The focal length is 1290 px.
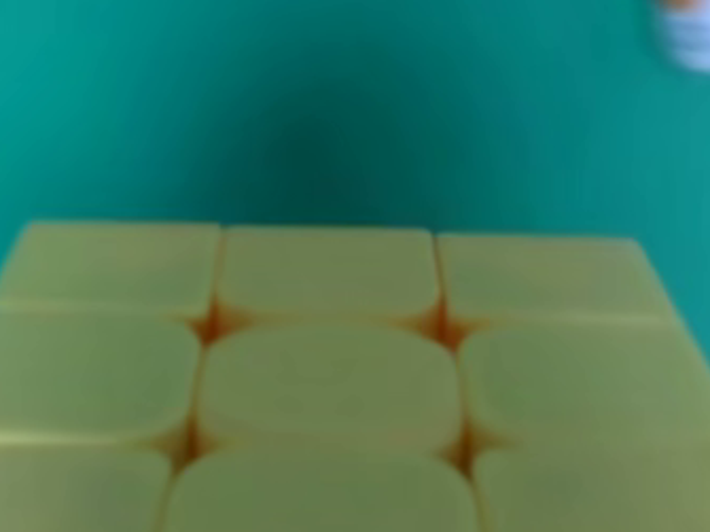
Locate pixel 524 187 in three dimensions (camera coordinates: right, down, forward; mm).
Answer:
(54, -25, 419)

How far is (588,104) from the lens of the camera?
42.6cm

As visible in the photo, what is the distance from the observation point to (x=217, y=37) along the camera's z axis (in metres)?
0.355

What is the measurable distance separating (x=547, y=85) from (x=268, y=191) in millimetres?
103

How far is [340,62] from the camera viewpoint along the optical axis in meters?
0.377

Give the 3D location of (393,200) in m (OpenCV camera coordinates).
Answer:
(0.012, -0.020, 0.394)

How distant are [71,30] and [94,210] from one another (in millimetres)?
48

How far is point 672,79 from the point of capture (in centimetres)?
44.2

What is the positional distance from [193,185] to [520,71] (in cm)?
11.6

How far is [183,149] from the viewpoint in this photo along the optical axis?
0.356 m

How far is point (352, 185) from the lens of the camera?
0.386 metres

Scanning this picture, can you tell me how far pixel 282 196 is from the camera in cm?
37.4

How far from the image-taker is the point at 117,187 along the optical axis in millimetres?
347

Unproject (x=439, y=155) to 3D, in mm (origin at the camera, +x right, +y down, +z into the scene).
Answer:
(26, -34, 400)

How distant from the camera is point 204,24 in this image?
353 millimetres

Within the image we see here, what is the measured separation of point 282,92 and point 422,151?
5.2 cm
